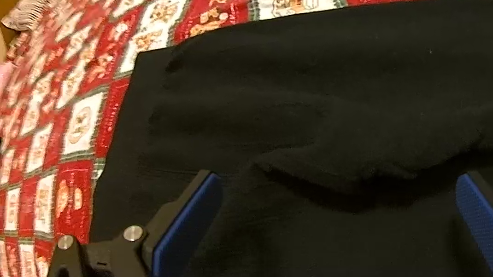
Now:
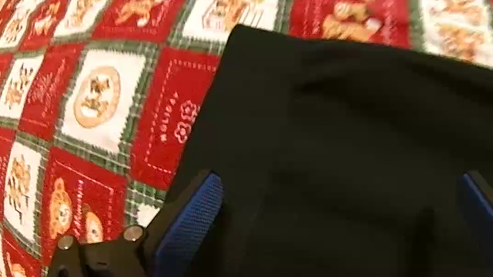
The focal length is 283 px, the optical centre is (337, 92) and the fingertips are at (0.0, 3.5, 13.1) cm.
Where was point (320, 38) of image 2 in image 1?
[185, 39]
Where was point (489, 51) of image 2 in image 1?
out of view
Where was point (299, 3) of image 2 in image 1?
[180, 25]
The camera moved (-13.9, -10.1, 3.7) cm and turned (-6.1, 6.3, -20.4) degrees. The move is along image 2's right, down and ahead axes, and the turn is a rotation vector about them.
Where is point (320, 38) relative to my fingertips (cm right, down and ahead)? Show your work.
Match in image 1: (185, 39)
Lens distortion: too large to triangulate
Estimated depth ≈ 19.5 cm
Right of the camera = (x - centre x) · depth / focal length = (320 - 337) · 19.5 / 283 = -1.2 cm
Down from the camera = (y - centre y) · depth / focal length = (38 - 92) · 19.5 / 283 = -3.7 cm
From the fingertips = (right, down, depth) - fingertips = (-1.2, -3.7, 19.5) - (0.0, 3.5, 13.1) = (-1.2, -7.2, 6.4) cm
Is that point where the fingertips would close? no
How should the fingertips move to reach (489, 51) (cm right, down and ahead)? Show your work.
Match in image 1: out of view, so can't triangulate
Estimated depth ≈ 22.0 cm
Right of the camera ≈ 13.3 cm
Down from the camera ≈ -3.6 cm
From the fingertips = (right, down, depth) - fingertips = (13.3, -3.6, 22.0) - (0.0, 3.5, 13.1) = (13.3, -7.1, 8.9) cm
Is that point where the fingertips would close? no
